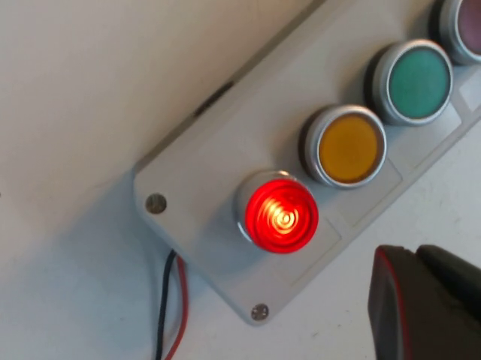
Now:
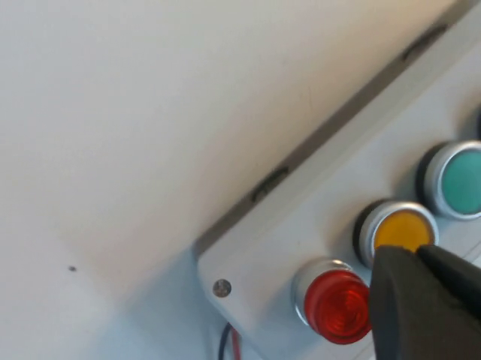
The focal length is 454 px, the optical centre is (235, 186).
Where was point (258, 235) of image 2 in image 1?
[196, 147]
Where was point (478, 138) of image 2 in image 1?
[428, 36]
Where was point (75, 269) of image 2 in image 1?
[2, 195]
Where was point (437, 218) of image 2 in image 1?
[385, 125]
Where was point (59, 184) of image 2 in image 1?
out of view
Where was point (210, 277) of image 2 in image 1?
[143, 193]
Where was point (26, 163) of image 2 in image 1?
out of view
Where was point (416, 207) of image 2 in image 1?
[364, 111]
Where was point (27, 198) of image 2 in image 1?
out of view
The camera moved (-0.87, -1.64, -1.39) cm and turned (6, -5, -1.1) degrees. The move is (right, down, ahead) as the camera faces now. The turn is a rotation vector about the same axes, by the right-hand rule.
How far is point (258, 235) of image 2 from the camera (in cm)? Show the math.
In image 1: (196, 147)
Lens distortion: small
Corrected for the turn = (196, 147) rotated by (-6, 5, 1.1) degrees = (236, 194)
Shift in y = 194 - 235 = -41 px
Pixels from centre = 194 - 186 = 8 px
Depth = (focal length * move down - pixels from centre * move ahead) / shift = (454 * (-1.64) - 8 * (-1.39)) / (-41) = (-744.56 - (-11.12)) / (-41) = -733.44 / (-41) = 17.9 cm
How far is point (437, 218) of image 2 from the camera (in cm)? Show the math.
In image 1: (385, 125)
Lens distortion: small
Corrected for the turn = (385, 125) rotated by (-6, 5, 1.1) degrees = (430, 175)
Shift in y = 175 - 218 = -43 px
Pixels from centre = 175 - 186 = -11 px
Depth = (focal length * move down - pixels from centre * move ahead) / shift = (454 * (-1.64) - (-11) * (-1.39)) / (-43) = (-744.56 - 15.29) / (-43) = -759.85 / (-43) = 17.7 cm
